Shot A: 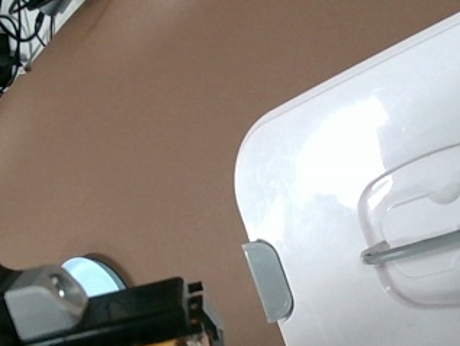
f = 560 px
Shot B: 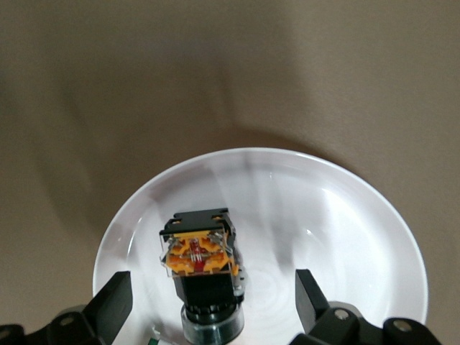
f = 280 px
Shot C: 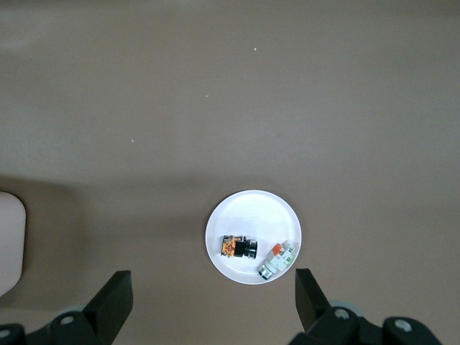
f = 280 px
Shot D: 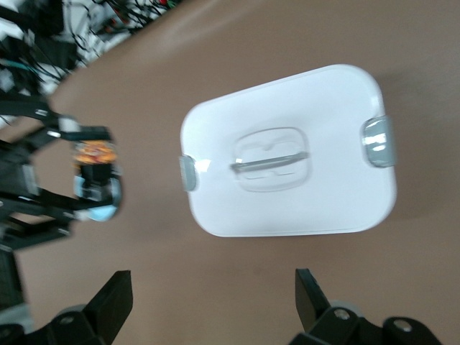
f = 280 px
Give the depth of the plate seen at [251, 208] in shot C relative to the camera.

about 54.4 centimeters

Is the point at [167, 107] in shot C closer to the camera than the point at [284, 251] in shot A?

no

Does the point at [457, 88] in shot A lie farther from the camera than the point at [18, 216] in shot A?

no

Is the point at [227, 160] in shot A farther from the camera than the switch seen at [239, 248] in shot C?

yes

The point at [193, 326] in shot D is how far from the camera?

about 73.0 centimeters

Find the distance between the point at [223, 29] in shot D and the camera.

about 63.2 centimeters

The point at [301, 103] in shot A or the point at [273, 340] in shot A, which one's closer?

the point at [301, 103] in shot A

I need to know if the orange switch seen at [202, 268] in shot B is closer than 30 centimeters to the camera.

yes

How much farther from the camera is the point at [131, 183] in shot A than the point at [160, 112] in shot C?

22.9 centimeters

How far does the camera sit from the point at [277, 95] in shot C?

about 53.8 centimeters

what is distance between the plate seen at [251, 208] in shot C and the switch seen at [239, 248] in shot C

about 7.9 centimeters

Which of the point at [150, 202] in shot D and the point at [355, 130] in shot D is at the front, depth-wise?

the point at [355, 130] in shot D

